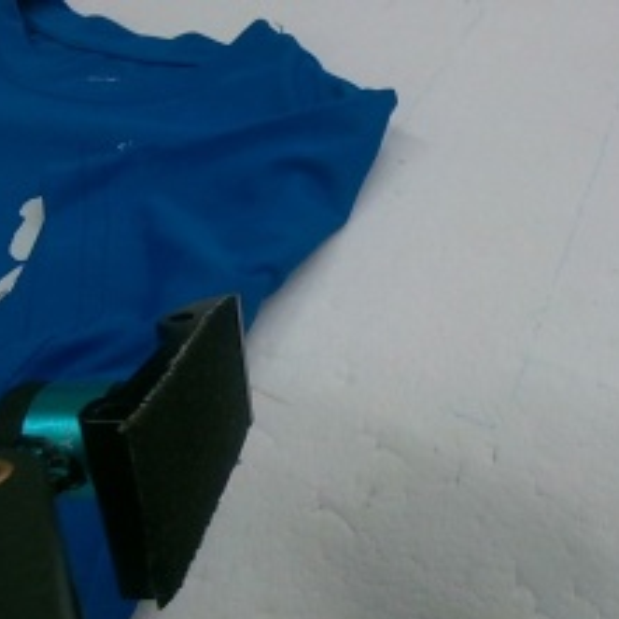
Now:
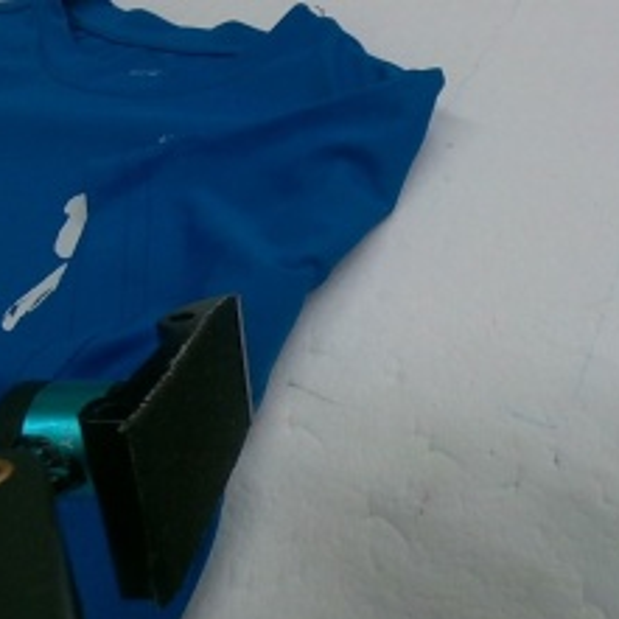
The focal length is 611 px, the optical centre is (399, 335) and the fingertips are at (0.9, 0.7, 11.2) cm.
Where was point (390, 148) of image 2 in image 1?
[345, 163]
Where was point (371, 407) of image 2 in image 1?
[322, 408]
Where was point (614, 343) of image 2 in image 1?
[550, 349]
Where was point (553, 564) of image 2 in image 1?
[488, 551]
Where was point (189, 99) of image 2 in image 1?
[148, 107]
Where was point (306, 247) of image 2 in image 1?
[263, 255]
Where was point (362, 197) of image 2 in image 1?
[317, 208]
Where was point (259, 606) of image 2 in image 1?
[211, 595]
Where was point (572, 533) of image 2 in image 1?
[507, 523]
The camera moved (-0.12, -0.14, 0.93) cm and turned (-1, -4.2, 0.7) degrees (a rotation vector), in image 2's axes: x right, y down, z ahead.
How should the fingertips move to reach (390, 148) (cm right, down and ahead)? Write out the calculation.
In image 1: (345, 163)
Lens distortion: small
With the camera's turn undone = (345, 163) rotated by (1, 4.2, -0.7) degrees = (388, 153)
Disparity in y = 153 - 148 = 5 px, too small to triangulate
Depth ≈ 19.0 cm
Right of the camera = (x - centre x) · depth / focal length = (390 - 399) · 19.0 / 611 = -0.3 cm
Down from the camera = (y - centre y) · depth / focal length = (148 - 335) · 19.0 / 611 = -5.8 cm
From the fingertips = (right, down, depth) - fingertips = (-0.3, -5.8, 19.0) - (0.9, 0.7, 11.2) = (-1.2, -6.5, 7.8) cm
Would the fingertips close on that exact spot? no
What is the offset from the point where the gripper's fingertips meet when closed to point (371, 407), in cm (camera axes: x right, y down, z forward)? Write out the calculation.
In image 1: (322, 408)
Lens distortion: small, but there's too little parallax to triangulate reliably
Depth ≈ 14.6 cm
Right of the camera = (x - centre x) · depth / focal length = (371 - 399) · 14.6 / 611 = -0.7 cm
Down from the camera = (y - centre y) · depth / focal length = (407 - 335) · 14.6 / 611 = 1.7 cm
From the fingertips = (right, down, depth) - fingertips = (-0.7, 1.7, 14.6) - (0.9, 0.7, 11.2) = (-1.6, 1.0, 3.4) cm
Would the fingertips close on that exact spot? no
